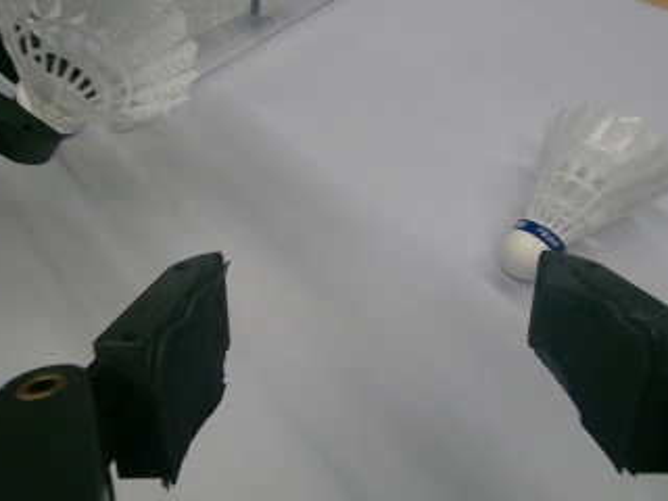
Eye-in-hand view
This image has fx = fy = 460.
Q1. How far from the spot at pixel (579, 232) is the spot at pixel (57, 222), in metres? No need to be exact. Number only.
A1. 0.28

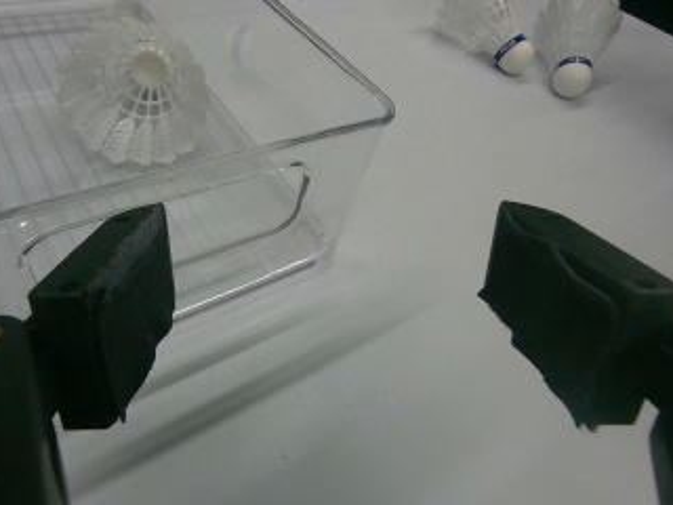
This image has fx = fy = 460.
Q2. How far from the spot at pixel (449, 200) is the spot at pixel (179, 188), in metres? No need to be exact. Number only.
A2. 0.17

